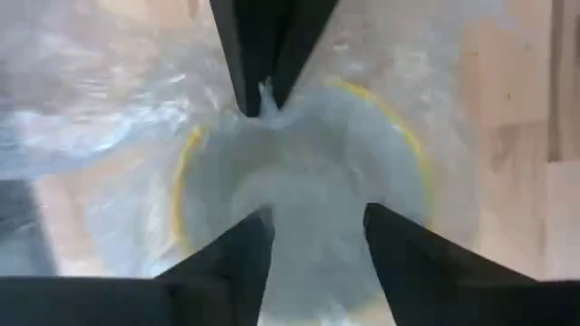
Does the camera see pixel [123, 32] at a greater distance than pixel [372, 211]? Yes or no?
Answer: Yes.
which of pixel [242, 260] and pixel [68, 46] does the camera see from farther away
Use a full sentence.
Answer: From the camera's viewpoint, the farther of pixel [242, 260] and pixel [68, 46] is pixel [68, 46].
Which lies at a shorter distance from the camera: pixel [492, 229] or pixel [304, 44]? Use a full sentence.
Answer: Of pixel [492, 229] and pixel [304, 44], the camera is closer to pixel [304, 44].
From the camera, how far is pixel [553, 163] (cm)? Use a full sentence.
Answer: Measured from the camera, pixel [553, 163] is 21.6cm away.
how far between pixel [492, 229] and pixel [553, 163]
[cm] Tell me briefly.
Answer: Straight-line distance, pixel [492, 229] to pixel [553, 163]: 6.5cm.
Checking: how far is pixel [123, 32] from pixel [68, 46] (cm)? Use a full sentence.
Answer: Pixel [123, 32] and pixel [68, 46] are 3.9cm apart.
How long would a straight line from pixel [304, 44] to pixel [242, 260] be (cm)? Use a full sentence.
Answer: As the crow flies, pixel [304, 44] to pixel [242, 260] is 6.9cm.
